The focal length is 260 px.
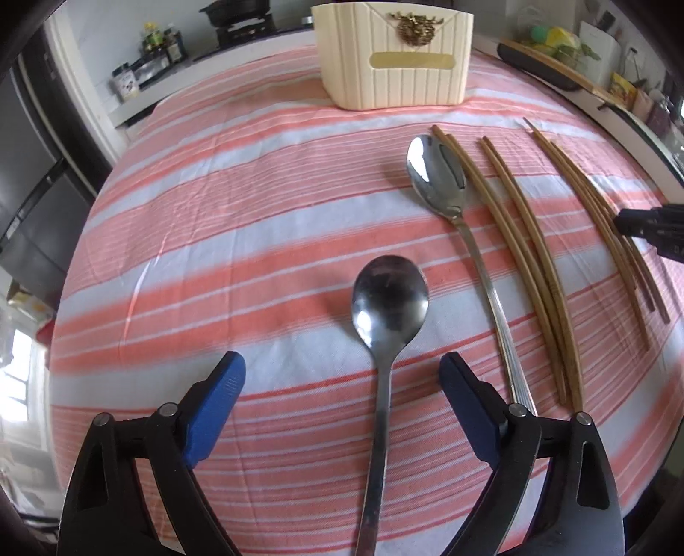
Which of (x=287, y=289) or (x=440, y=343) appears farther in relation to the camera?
(x=287, y=289)

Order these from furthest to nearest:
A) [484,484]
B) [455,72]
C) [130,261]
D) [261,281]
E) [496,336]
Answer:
[455,72]
[130,261]
[261,281]
[496,336]
[484,484]

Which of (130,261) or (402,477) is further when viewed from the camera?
(130,261)

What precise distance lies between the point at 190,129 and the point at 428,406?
38.7 centimetres

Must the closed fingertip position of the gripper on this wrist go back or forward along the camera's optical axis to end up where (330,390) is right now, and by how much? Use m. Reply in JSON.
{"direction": "back", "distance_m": 0.018}

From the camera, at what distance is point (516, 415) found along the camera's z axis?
0.062m

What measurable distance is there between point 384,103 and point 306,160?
0.125 m

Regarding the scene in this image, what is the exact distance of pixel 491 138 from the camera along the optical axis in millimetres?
201

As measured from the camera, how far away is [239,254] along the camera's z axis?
0.155 meters

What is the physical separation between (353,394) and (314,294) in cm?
5.5

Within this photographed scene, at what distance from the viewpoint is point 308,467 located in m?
0.095

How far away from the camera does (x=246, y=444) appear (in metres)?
0.101

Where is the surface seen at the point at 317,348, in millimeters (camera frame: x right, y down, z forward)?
(-10, 31, 123)

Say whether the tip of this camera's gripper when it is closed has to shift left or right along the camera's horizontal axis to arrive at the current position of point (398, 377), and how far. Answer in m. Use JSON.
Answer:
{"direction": "right", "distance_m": 0.027}

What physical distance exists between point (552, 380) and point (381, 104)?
0.931ft

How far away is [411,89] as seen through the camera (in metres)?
0.219

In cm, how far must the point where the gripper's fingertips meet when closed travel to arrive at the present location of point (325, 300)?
2.7

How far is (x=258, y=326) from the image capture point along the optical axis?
13.1cm

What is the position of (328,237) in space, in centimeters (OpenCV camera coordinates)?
(-0.7, -2.7, 15.5)

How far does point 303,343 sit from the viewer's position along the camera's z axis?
0.409ft

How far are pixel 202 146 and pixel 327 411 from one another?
280 mm

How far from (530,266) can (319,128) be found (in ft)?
0.695

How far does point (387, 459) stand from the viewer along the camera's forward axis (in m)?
0.094

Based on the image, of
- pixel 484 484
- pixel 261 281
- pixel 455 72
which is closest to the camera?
pixel 484 484

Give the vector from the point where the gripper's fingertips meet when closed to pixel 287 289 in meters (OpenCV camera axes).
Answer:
(-0.027, -0.032, 0.009)

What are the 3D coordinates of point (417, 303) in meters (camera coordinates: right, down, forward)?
(0.034, 0.009, 0.112)
